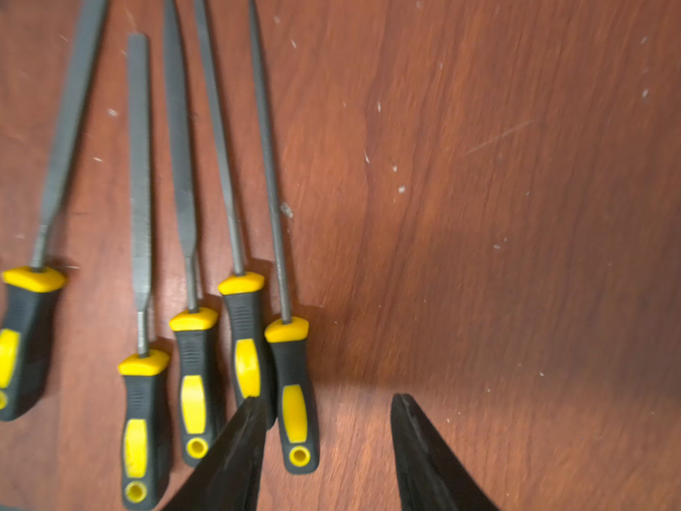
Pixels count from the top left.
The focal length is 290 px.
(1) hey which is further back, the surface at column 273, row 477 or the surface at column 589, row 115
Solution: The surface at column 273, row 477
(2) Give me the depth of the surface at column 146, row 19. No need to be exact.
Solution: 10 centimeters
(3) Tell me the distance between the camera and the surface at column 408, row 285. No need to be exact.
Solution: 12 centimeters
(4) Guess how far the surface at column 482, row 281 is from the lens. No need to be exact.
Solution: 12 centimeters
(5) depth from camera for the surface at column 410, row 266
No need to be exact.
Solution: 12 centimeters
